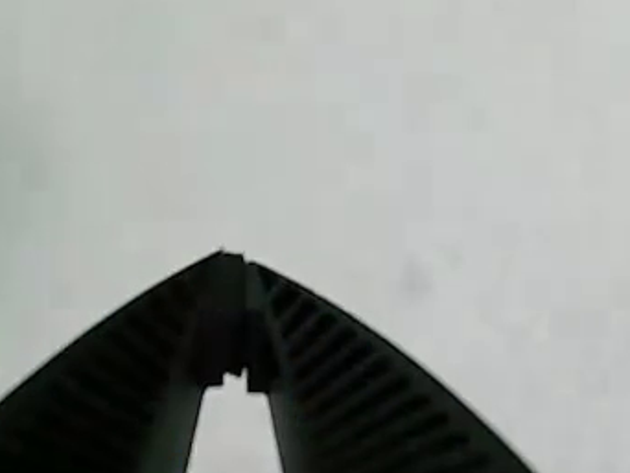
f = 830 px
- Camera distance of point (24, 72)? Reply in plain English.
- 25.2 centimeters from the camera.
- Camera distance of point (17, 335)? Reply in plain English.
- 25.6 centimeters from the camera.
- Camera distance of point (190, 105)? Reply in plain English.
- 24.7 centimeters from the camera.
